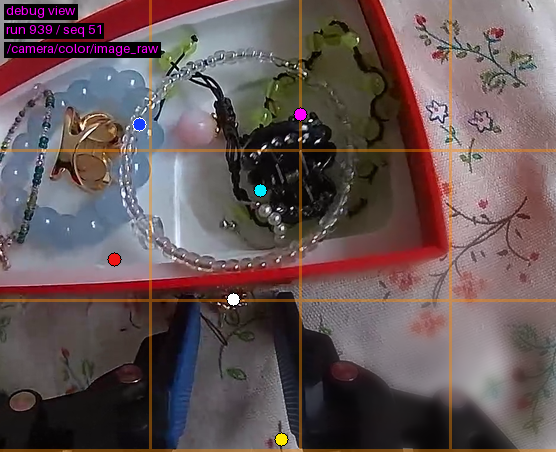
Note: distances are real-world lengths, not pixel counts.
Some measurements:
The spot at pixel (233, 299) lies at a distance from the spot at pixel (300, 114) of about 0.067 m.
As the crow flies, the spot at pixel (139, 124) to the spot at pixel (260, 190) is 0.045 m.
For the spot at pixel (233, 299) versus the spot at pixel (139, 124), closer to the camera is the spot at pixel (139, 124).
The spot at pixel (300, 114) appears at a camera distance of 0.093 m.
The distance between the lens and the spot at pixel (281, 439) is 0.109 m.
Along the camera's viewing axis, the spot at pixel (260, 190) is 0.091 m out.
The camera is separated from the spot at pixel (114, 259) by 0.096 m.
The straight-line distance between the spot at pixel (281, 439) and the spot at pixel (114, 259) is 0.082 m.
